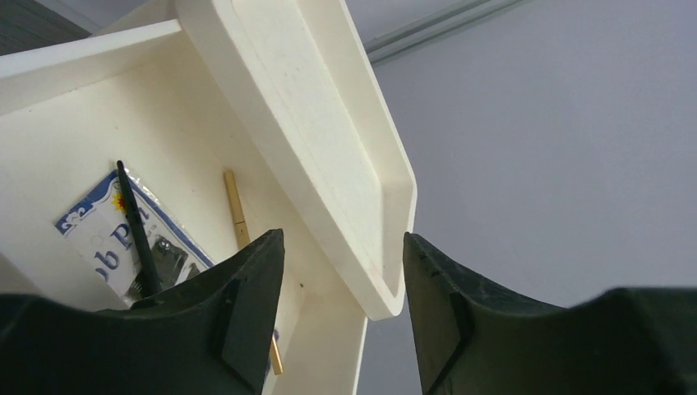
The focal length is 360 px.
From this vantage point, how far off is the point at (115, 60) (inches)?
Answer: 6.1 inches
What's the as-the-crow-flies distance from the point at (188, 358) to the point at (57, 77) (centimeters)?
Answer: 12.5 centimeters
